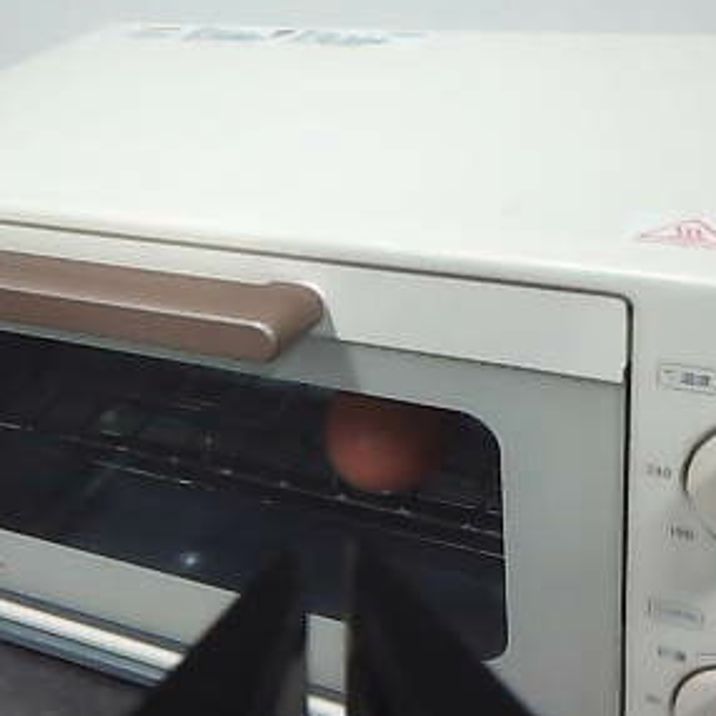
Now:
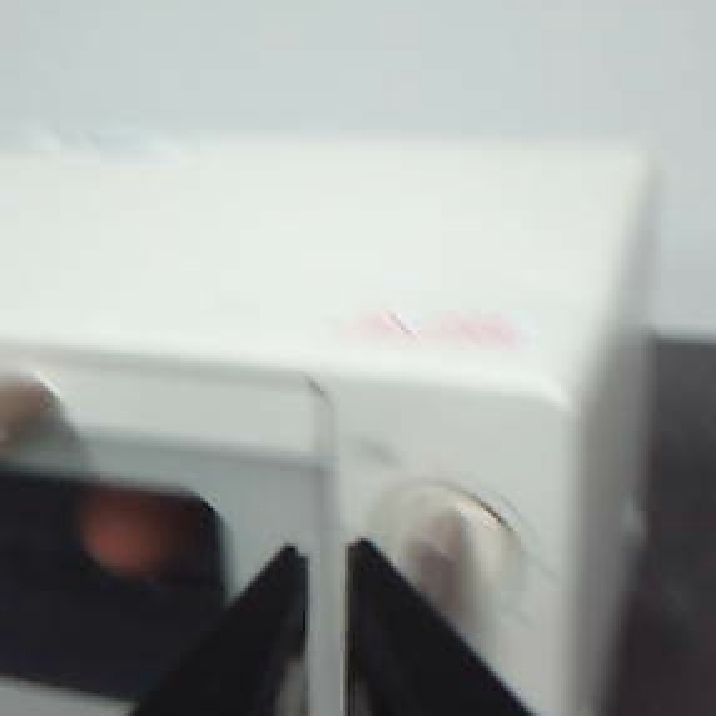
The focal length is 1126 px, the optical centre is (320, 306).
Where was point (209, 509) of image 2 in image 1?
[487, 431]
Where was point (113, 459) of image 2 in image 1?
[379, 370]
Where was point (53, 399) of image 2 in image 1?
[320, 304]
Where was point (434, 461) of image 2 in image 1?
out of view
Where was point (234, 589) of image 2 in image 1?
[505, 521]
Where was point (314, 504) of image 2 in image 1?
[606, 428]
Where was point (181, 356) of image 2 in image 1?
[466, 263]
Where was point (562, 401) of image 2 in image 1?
out of view
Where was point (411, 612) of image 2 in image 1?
on the gripper
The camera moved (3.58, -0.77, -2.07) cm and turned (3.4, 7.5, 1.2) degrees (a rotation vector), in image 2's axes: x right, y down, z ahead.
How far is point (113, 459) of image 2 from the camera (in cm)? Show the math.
Same point in image 1: (379, 370)
Lens distortion: small
With the camera's turn undone = (379, 370) rotated by (-3.4, -7.5, -1.2) degrees = (233, 438)
Parallax in x = 233 − 113 = 120 px
Pixels from centre = 233 − 320 = -87 px
Depth = (focal length × move right − pixels from centre × move ahead) / parallax = (1126 × 3.58 − (-87) × (-2.07)) / 120 = (4031.08 − 180.09) / 120 = 3850.99 / 120 = 32.1 cm
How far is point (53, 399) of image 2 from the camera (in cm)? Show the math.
Same point in image 1: (320, 304)
Lens distortion: small
With the camera's turn undone = (320, 304) rotated by (-3.4, -7.5, -1.2) degrees = (172, 373)
Parallax in x = 172 − 53 = 119 px
Pixels from centre = 172 − 320 = -148 px
Depth = (focal length × move right − pixels from centre × move ahead) / parallax = (1126 × 3.58 − (-148) × (-2.07)) / 119 = (4031.08 − 306.36) / 119 = 3724.72 / 119 = 31.3 cm
